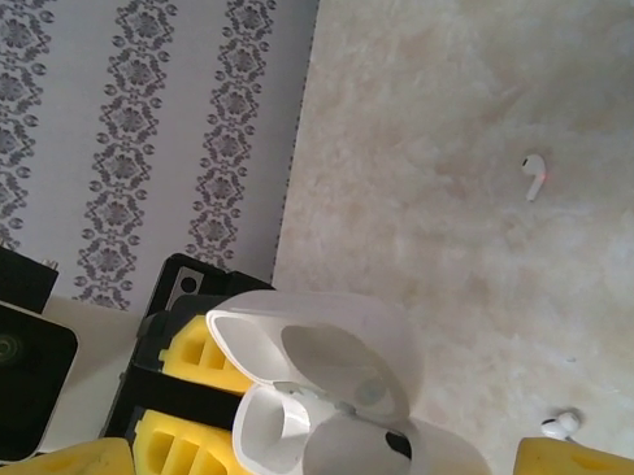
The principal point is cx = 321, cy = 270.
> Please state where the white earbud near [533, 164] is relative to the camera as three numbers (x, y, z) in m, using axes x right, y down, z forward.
(0.155, -0.077, 0.371)
